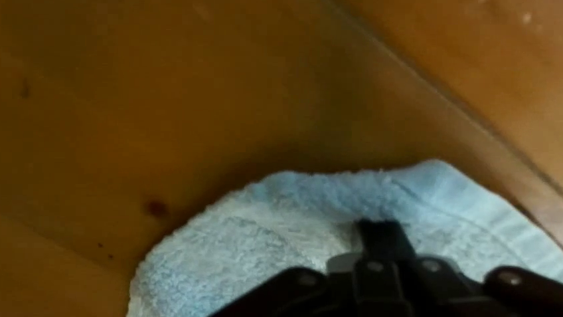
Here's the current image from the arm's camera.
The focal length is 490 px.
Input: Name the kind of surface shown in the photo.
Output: It is a brown wooden surface with a visible seam.
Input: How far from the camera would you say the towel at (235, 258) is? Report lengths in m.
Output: Approx. 0.181 meters.
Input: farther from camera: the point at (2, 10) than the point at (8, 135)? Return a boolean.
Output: False
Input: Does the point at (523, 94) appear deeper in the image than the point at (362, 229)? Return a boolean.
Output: False
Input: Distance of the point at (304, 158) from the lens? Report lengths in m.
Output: Approx. 0.159 meters.
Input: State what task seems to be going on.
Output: Handling a cloth, perhaps wiping or picking it up.
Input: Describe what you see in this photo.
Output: A pale bluish-white cloth with a fuzzy texture lies on a brown wooden surface. The dark fingers of a gripper reach in from the bottom edge, over the cloth. The wood has a few dark spots and a seam running across the upper right.
